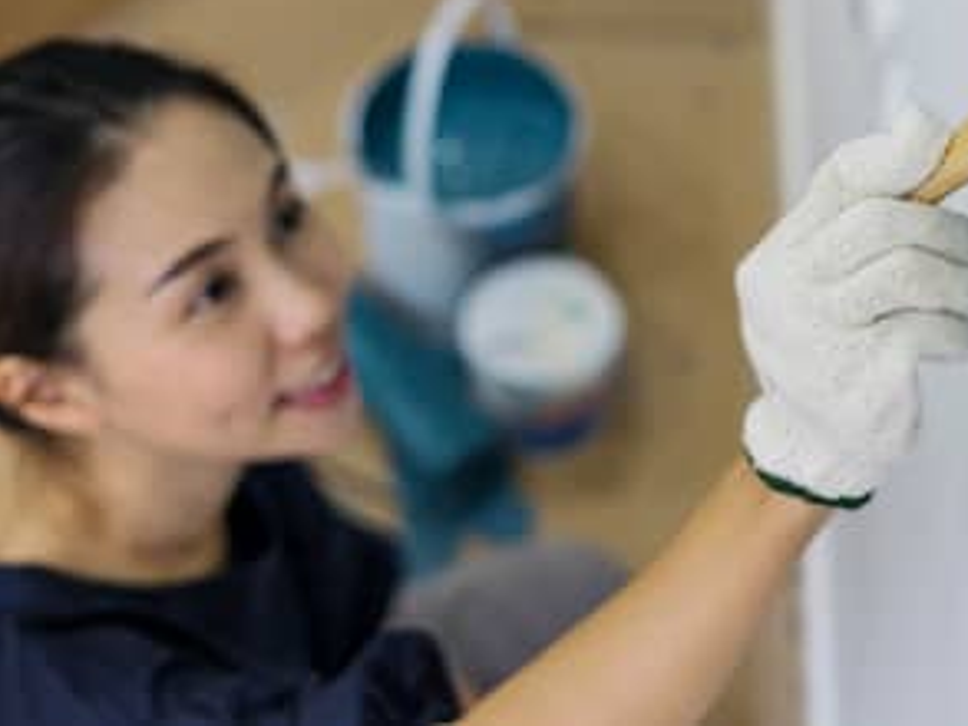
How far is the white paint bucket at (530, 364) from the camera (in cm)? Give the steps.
Edges: (543, 253), (543, 451)
Real span ≈ 17.7 cm
Span in pixels = 451 - 253 = 198 px
Focal length ≈ 1860 px
Distance = focal length · real span / span in pixels = 1860 · 17.7 / 198 = 166.3 cm
